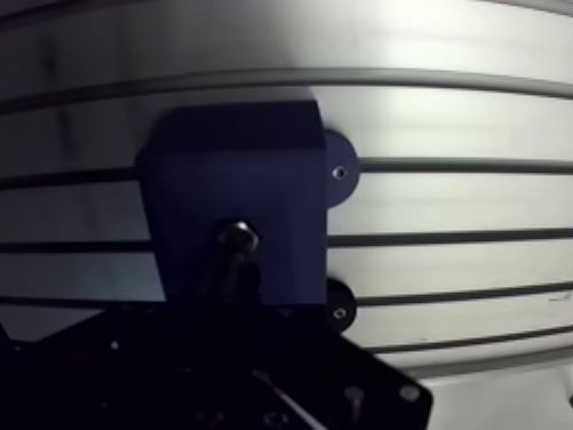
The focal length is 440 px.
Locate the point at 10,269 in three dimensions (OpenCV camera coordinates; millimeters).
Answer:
(-207, 39, 279)

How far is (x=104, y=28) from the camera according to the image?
19.9 centimetres

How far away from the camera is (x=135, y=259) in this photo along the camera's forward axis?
0.273 m

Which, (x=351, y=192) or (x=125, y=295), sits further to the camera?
(x=125, y=295)

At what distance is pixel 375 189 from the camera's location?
0.808 feet

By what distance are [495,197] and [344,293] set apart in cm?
11.3

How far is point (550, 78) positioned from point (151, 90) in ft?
0.730

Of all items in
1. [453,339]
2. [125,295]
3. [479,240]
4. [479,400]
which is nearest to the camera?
[479,240]

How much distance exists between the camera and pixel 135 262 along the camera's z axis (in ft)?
0.899

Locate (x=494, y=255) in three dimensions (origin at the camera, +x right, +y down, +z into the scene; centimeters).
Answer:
(13.9, 2.7, 27.0)

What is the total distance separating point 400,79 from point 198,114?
0.106 meters

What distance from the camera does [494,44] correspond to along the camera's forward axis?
20.0 centimetres

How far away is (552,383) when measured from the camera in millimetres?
331

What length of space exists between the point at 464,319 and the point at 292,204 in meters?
0.199

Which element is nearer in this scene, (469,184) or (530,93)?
(530,93)

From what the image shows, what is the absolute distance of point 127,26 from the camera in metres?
0.199

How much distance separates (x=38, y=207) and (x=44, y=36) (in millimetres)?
111

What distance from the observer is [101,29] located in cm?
19.9

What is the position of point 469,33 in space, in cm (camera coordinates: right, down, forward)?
(9.4, -9.5, 19.9)

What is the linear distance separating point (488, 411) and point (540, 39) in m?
0.321

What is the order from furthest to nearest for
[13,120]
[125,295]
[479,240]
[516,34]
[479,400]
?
1. [479,400]
2. [125,295]
3. [479,240]
4. [13,120]
5. [516,34]

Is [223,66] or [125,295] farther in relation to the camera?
[125,295]

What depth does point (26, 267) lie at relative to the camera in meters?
0.277
